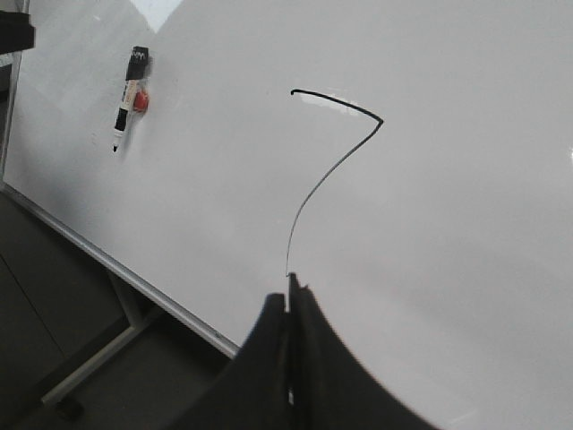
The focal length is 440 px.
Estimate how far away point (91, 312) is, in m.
1.175
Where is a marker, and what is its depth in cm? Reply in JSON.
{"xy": [140, 54], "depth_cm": 56.1}
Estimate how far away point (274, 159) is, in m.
0.478
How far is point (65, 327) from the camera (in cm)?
113.4
